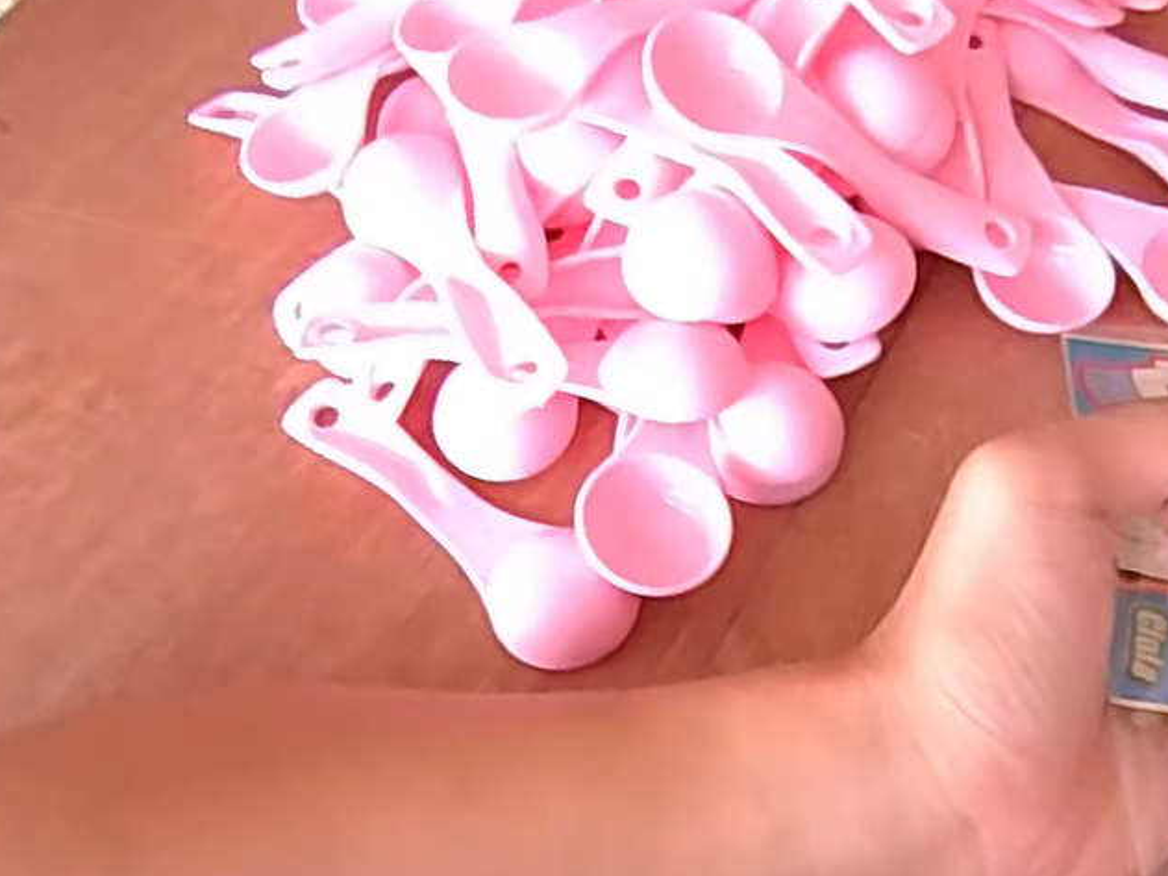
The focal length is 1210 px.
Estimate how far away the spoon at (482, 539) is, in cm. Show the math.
Edges: (322, 378), (606, 658)
Physical size across the view ≈ 10.1 cm
Size in the image = sqrt((606 - 322)^2 + (658 - 378)^2) = 399 px
Depth = focal length * physical size / size in the image = 1210 * 10.1 / 399 = 30.6 cm
